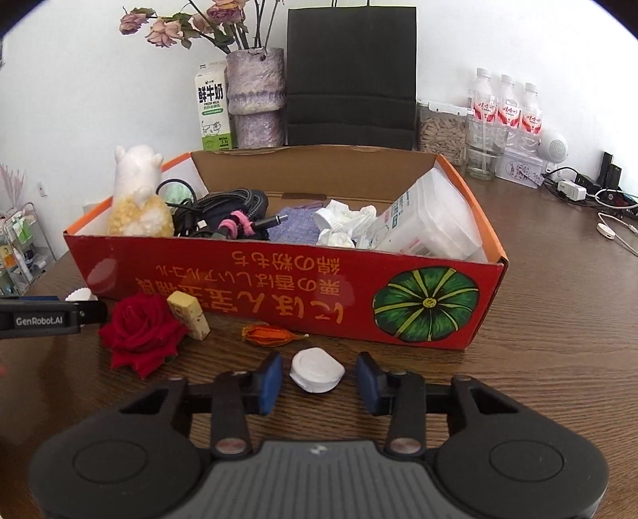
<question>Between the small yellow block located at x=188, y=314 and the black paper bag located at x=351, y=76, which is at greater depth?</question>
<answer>The black paper bag.</answer>
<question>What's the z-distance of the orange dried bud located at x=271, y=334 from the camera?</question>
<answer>Around 18.1 cm.</answer>
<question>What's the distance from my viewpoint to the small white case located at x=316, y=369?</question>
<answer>Around 15.7 cm.</answer>
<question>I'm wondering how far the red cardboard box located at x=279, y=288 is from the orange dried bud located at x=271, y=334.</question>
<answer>Around 3.3 cm.</answer>
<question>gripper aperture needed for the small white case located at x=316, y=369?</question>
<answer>Around 2.9 cm.</answer>
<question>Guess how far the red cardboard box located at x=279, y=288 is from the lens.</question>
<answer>Around 16.7 cm.</answer>
